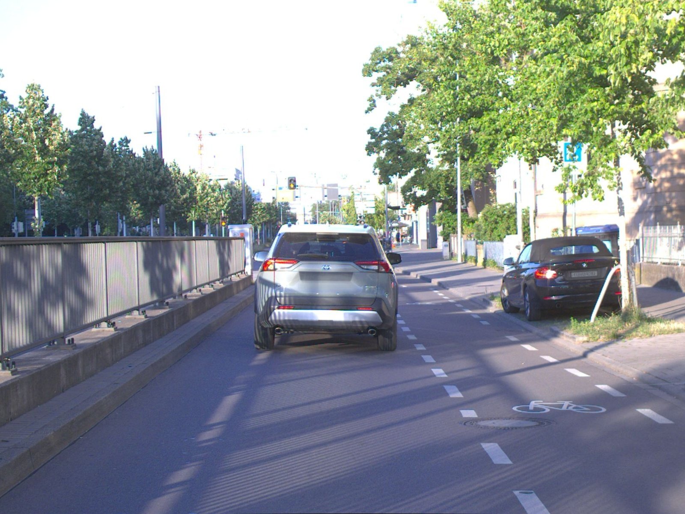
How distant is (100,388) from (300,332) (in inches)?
222

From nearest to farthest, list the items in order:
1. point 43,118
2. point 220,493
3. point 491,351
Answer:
point 220,493, point 491,351, point 43,118

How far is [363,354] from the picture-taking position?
18.6 meters

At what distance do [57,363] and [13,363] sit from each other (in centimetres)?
104

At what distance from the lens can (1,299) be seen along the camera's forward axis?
1070 cm

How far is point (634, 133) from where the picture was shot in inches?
884

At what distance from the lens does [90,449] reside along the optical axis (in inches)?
405

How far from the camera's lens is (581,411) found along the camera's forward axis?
12457mm

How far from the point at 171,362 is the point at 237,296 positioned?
1397cm

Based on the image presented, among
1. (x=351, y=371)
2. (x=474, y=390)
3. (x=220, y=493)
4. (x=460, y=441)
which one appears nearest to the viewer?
(x=220, y=493)

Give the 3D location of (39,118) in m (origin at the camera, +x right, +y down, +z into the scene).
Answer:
(-9.80, -4.44, 47.52)

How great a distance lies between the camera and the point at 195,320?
71.8 ft

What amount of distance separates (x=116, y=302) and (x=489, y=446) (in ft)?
20.3

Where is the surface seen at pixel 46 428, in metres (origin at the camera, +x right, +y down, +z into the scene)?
(-2.04, 1.18, 10.16)

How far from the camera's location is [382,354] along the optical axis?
1863 centimetres

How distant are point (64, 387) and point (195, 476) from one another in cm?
317

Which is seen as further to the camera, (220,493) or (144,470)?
(144,470)

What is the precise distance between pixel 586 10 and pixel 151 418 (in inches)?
438

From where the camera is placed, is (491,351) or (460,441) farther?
(491,351)

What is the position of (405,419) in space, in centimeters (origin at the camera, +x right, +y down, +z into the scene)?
(52, 134, 1220)

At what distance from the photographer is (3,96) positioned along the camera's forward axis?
38028mm

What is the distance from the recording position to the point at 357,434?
36.5 feet

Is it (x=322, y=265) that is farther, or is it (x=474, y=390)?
(x=322, y=265)
